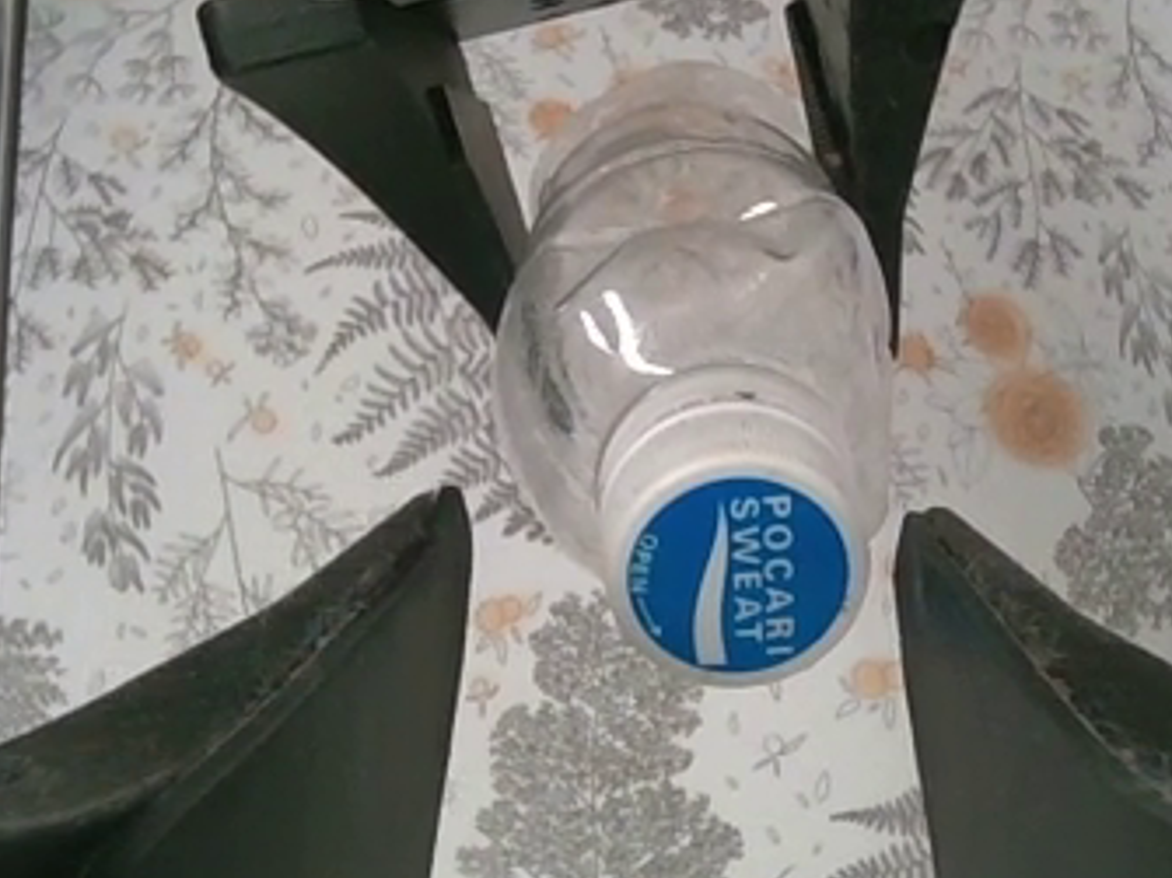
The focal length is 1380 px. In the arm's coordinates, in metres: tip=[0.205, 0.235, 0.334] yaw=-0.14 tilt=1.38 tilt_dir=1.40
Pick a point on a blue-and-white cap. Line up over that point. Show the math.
Blue-and-white cap: pixel (753, 571)
Going straight down, the gripper lands at: (680, 535)
Gap right in the image ≈ 0.007 m
Gap up in the image ≈ -0.003 m
Image right, in the arm's axes = (cos(yaw), sin(yaw)) = (cos(-0.14), sin(-0.14)) = (0.990, -0.140)
Image up, in the arm's axes = (-sin(yaw), cos(yaw)) = (0.140, 0.990)
Move = gap right · image right + gap up · image up = 0.007 · (0.990, -0.140) + (-0.003) · (0.140, 0.990) = (0.007, -0.004) m
Goal = tip + move = (0.205, 0.235) + (0.007, -0.004) = (0.212, 0.231) m
Length of the move = √(0.007² + (-0.004)²) = 0.008 m
Lined up before the move (within 0.02 m)? 0.008 < 0.02, so yes
